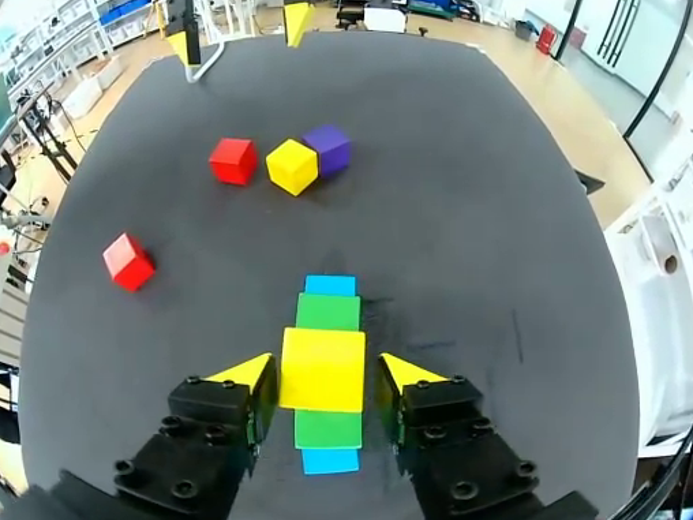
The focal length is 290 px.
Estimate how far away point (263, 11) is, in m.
2.587
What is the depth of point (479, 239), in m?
0.224
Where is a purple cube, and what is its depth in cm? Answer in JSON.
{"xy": [329, 141], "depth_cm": 23.0}
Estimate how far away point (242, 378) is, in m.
0.090
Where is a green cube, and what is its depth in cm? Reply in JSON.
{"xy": [317, 427], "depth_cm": 11.1}
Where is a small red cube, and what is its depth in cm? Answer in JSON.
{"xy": [235, 154], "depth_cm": 22.4}
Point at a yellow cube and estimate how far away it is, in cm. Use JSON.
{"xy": [322, 359], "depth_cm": 9.9}
